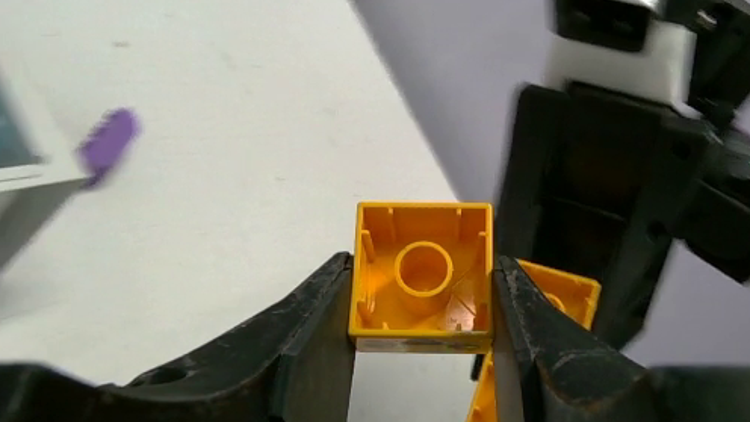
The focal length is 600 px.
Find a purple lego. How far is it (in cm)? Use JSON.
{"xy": [114, 135], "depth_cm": 42.3}
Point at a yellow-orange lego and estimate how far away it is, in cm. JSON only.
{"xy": [573, 294], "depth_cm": 22.1}
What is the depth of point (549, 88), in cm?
25.0
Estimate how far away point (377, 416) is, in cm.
52.7
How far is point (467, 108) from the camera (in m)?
0.86
